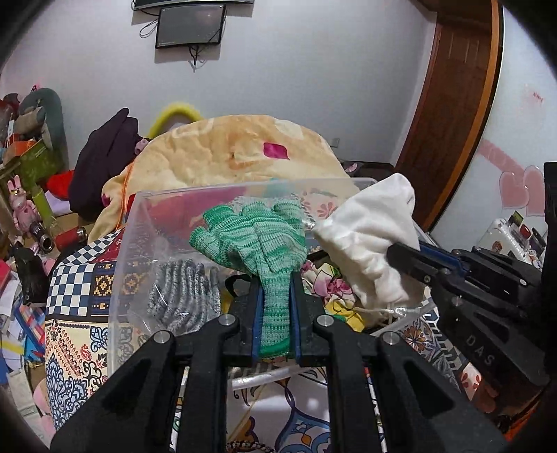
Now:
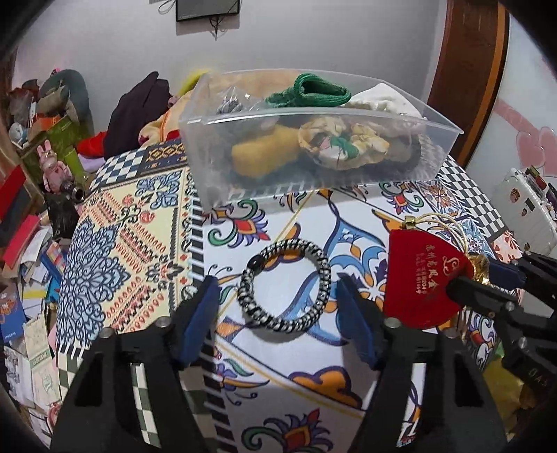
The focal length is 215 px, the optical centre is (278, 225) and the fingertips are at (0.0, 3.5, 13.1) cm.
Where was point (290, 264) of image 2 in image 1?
out of view
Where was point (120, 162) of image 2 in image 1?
[69, 283]
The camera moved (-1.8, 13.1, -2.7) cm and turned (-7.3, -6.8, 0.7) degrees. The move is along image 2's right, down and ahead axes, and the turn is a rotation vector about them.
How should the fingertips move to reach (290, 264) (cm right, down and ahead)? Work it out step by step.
In image 1: out of view, so can't triangulate
Estimated depth ≈ 13.5 cm
Right of the camera = (x − centre x) × depth ÷ focal length = (290 − 278) × 13.5 ÷ 215 = 0.8 cm
Down from the camera = (y − centre y) × depth ÷ focal length = (264 − 225) × 13.5 ÷ 215 = 2.4 cm
From the fingertips = (right, down, depth) − fingertips = (0.8, 2.4, 13.5) − (0.0, 3.5, 13.1) = (0.8, -1.1, 0.4) cm
Between the fingers? maybe
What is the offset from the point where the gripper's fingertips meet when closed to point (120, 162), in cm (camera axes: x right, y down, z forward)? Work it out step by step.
In image 1: (69, 283)
Lens distortion: too large to triangulate
Estimated depth ≈ 21.3 cm
Right of the camera ≈ -20.5 cm
Down from the camera ≈ -8.1 cm
From the fingertips = (right, down, depth) − fingertips = (-20.5, -8.1, 21.3) − (0.0, 3.5, 13.1) = (-20.5, -11.6, 8.2) cm
Between the fingers? no
